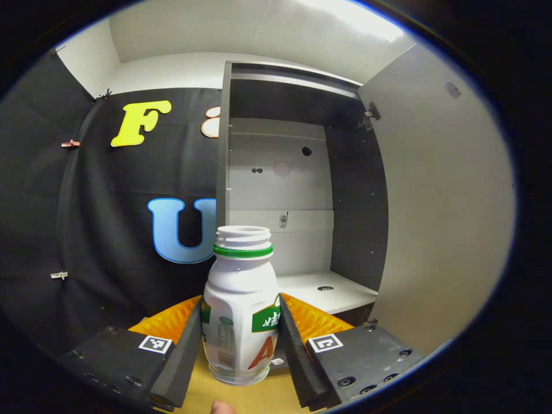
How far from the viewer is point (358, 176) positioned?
48.7cm

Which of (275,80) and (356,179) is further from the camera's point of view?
(356,179)

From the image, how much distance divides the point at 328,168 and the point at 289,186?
174mm

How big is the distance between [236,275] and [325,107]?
588mm

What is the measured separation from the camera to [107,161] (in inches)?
21.47

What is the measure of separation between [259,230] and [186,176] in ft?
2.269

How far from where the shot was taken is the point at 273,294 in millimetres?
105

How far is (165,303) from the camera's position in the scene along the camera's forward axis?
0.611 meters

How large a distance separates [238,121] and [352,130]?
0.388m

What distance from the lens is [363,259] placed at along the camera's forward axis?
1.477 ft

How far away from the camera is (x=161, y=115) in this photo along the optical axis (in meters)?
0.671

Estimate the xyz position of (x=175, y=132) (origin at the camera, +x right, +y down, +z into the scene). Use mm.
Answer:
(-447, -400, 691)

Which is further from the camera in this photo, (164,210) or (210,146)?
(210,146)

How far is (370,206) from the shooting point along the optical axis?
442 mm

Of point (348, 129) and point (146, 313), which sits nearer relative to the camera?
point (348, 129)

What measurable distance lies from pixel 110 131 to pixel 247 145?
72.2cm

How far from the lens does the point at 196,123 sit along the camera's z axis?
740mm

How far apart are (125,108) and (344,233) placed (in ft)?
3.910

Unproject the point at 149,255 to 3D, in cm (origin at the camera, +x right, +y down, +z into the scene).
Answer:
(-51.1, 23.0, 60.4)

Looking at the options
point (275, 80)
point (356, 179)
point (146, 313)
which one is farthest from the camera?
point (146, 313)

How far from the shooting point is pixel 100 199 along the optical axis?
0.525 meters

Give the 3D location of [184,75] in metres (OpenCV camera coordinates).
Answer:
(-0.512, -0.969, 0.775)

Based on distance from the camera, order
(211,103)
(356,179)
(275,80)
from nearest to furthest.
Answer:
(275,80), (356,179), (211,103)
